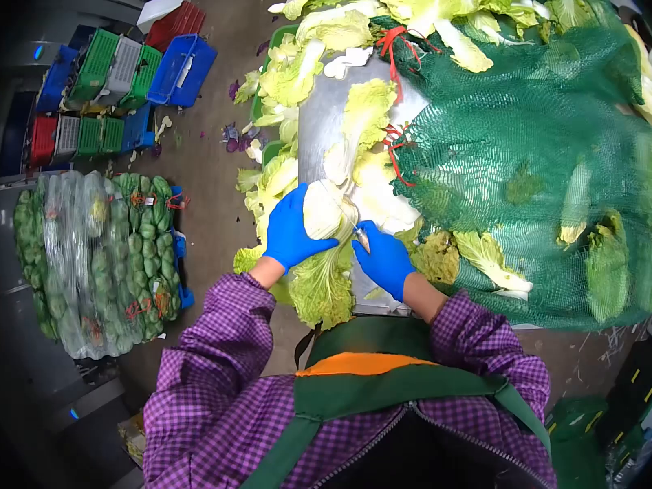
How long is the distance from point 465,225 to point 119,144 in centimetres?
282.5

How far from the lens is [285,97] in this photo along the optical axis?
49.7 cm

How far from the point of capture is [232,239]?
1586 millimetres

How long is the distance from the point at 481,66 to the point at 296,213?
0.474m

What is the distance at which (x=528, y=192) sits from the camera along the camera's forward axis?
34.4 cm

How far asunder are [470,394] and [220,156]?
68.38 inches

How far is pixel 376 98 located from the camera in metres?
0.417

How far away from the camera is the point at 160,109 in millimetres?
1659

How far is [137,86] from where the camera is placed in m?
1.268

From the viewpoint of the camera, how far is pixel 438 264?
0.428 metres

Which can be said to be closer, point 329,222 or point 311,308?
point 329,222

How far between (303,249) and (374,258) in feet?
0.404

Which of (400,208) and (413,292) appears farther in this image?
(400,208)

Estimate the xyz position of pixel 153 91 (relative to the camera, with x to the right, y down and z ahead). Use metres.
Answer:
(-1.334, -1.153, 1.295)

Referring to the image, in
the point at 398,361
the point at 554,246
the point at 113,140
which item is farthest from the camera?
the point at 113,140

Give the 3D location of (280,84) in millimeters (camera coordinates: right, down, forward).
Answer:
(-108, -370, 489)

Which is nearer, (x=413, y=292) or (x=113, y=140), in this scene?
(x=413, y=292)

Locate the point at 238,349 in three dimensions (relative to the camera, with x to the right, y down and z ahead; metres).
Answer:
(-0.146, 0.175, 0.375)

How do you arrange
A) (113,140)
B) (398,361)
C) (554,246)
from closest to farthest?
(398,361)
(554,246)
(113,140)

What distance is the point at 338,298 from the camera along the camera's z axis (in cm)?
52.2

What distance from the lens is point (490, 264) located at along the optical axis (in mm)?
402

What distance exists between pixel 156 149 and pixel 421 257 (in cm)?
228.6

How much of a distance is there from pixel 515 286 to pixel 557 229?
150 mm
